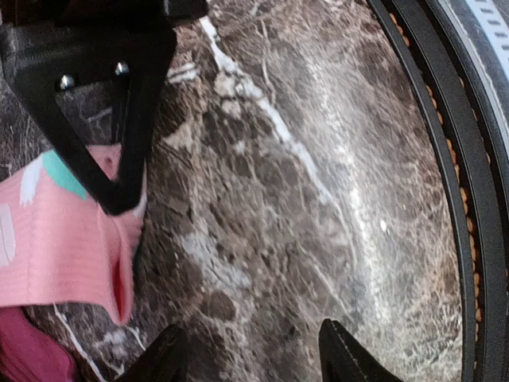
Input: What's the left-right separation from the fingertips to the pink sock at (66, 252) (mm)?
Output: 93 mm to the left
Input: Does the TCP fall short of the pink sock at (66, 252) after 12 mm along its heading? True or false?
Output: true
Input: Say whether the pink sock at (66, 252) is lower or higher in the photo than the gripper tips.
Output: higher
